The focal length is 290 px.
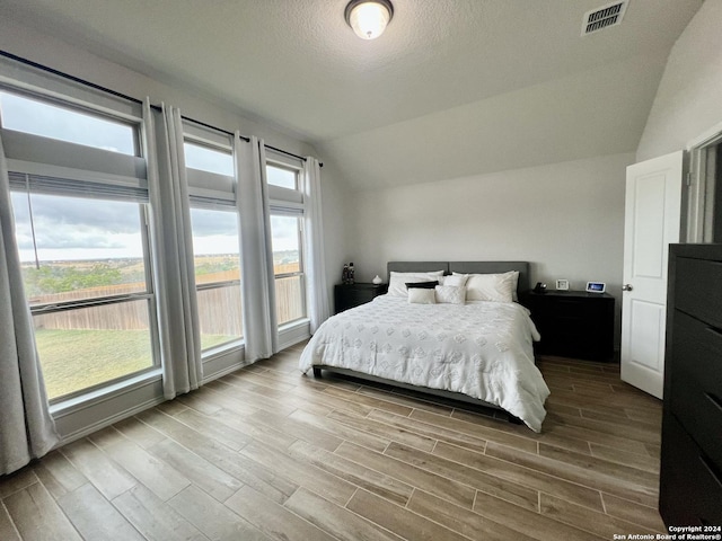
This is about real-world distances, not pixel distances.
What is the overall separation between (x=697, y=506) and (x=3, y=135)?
13.5 ft

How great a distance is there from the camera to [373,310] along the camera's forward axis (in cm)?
335

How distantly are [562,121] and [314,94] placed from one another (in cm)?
279

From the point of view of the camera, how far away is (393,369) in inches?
102

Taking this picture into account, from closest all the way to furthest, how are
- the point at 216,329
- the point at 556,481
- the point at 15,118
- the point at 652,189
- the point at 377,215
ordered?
the point at 556,481 < the point at 15,118 < the point at 652,189 < the point at 216,329 < the point at 377,215

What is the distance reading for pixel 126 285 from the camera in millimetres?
2541

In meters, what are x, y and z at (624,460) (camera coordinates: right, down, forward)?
(1.61, 1.16, 1.74)

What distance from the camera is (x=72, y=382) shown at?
2.26 metres

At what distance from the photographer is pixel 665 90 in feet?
8.70

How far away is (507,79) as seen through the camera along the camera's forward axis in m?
2.77

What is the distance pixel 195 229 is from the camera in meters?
3.04

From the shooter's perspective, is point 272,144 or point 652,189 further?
point 272,144

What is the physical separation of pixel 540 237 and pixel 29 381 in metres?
5.21

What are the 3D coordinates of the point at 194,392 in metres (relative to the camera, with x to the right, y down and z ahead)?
(-1.64, 1.21, 2.81)

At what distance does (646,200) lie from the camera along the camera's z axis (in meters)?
2.55

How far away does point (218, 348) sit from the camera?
3.24 metres

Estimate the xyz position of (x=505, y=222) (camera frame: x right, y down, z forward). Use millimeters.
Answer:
(2085, -690, 4105)

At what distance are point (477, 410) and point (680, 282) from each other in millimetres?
1646

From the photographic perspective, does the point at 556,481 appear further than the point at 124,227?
No

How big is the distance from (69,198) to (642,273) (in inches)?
191

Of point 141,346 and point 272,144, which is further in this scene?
point 272,144

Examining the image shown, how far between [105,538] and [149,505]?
0.19 m

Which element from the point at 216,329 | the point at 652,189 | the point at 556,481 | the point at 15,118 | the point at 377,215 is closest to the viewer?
the point at 556,481
